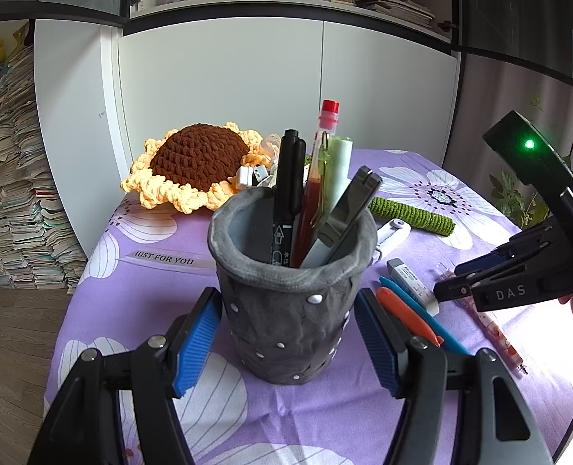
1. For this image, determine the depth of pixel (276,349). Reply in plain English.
From the lens, pixel (276,349) is about 106 mm away.
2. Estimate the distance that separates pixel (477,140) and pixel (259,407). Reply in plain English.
Measured point to point, pixel (477,140) and pixel (259,407) are 996 mm apart.
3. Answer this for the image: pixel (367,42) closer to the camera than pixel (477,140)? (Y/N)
Y
